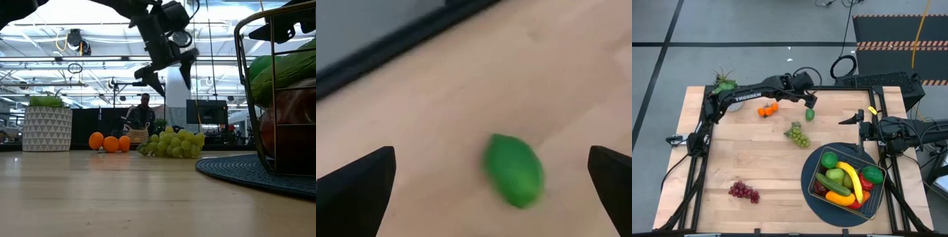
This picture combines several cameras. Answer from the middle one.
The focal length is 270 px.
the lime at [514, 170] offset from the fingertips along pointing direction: 10 cm
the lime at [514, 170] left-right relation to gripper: Right
